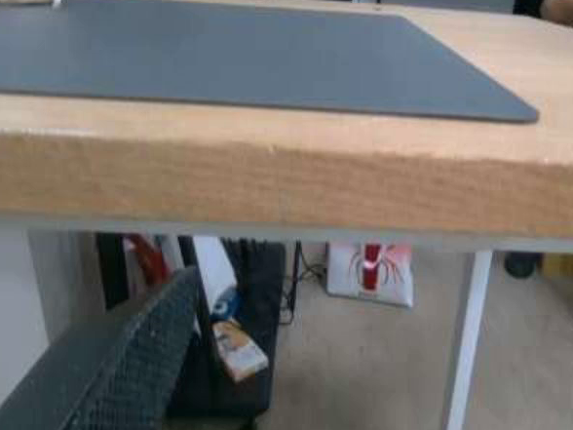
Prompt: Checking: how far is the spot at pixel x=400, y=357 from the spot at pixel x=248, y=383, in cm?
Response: 46.2 centimetres.

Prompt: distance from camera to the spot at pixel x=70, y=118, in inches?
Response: 6.7 inches.

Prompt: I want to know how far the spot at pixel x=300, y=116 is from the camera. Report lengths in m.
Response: 0.178 metres.

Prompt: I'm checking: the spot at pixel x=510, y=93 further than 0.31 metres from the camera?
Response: No.

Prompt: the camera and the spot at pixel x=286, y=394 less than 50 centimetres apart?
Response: No.

